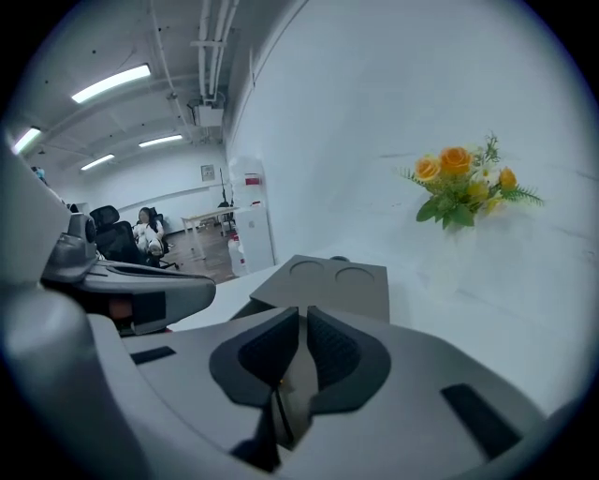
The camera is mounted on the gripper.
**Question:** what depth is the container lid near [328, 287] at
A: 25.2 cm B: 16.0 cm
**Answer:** A

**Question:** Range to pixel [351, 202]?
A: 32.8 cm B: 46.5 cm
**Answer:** B

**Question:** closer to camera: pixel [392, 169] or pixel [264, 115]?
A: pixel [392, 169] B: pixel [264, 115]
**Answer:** A

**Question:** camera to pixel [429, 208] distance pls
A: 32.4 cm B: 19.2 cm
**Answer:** B

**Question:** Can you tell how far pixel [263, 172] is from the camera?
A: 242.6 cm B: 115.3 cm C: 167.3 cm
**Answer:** B

